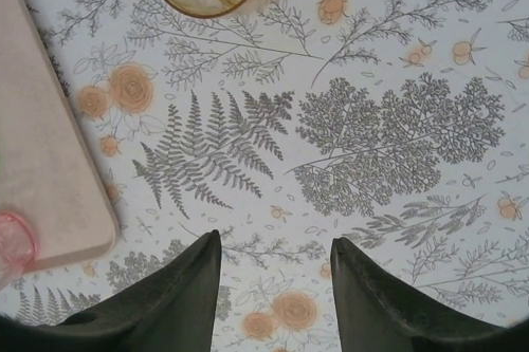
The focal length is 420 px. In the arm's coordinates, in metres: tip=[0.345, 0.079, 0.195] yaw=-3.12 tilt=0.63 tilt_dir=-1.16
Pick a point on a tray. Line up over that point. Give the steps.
Tray: at (14, 118)
Spot straight below the gripper: (342, 149)
Offset right in the image ≈ -0.301 m
Offset up in the image ≈ 0.014 m
Image right, in the arm's axes = (cos(yaw), sin(yaw)) = (cos(-3.12), sin(-3.12)) = (-1.000, -0.022)
Image up, in the arm's axes = (-sin(yaw), cos(yaw)) = (0.022, -1.000)
Move = offset right × image right + offset up × image up = -0.301 × (-1.000, -0.022) + 0.014 × (0.022, -1.000) = (0.301, -0.007) m
Target = tip + move = (0.345, 0.079) + (0.301, -0.007) = (0.646, 0.072) m
Length of the move = √(0.301² + (-0.007)²) = 0.301 m
Lined up already (within 0.02 m)? 0.301 ≥ 0.02, so no
